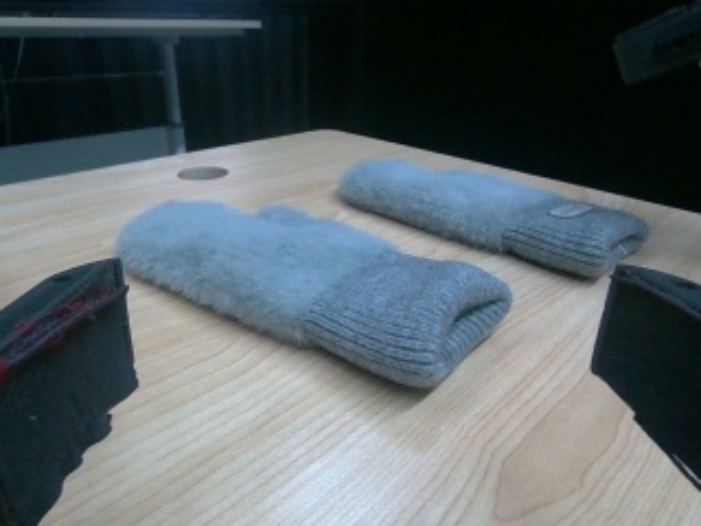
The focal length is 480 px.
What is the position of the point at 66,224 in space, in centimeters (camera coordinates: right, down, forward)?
(-21.2, -2.9, 34.0)

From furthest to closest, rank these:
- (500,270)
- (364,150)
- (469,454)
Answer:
1. (364,150)
2. (500,270)
3. (469,454)

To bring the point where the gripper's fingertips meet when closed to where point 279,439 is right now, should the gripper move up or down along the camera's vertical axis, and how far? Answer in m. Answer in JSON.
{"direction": "down", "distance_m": 0.056}

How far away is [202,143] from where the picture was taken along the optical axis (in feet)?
5.685

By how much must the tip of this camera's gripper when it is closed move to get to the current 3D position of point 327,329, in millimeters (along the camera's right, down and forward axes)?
(-12, 21, 90)

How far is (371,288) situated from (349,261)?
30mm

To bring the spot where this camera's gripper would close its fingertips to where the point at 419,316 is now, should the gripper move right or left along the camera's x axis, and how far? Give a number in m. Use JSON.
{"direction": "right", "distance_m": 0.026}

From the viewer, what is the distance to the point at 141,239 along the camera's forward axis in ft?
0.881

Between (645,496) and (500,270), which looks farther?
(500,270)

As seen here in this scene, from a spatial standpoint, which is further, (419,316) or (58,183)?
(58,183)

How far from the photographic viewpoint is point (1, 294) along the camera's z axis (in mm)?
248

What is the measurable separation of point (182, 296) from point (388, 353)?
12.7cm

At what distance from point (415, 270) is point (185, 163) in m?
0.366

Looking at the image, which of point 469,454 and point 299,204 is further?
point 299,204

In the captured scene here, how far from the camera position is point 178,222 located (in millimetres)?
274

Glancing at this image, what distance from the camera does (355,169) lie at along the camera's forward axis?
0.392 m

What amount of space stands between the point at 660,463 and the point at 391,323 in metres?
0.104

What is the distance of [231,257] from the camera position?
0.243 m

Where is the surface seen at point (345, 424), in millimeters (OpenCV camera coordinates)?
(-2, 61, 179)

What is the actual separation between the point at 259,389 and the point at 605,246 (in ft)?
0.692

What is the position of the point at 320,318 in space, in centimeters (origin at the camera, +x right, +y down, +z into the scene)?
(-1.3, 2.4, 20.7)

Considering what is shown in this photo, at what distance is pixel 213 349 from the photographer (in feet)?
0.706

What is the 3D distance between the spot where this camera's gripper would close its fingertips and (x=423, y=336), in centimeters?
8.1

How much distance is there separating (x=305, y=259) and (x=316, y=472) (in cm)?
11.0

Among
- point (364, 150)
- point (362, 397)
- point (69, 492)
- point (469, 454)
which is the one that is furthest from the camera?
point (364, 150)

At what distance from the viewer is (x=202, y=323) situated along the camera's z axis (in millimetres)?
234

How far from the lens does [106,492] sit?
0.145 m
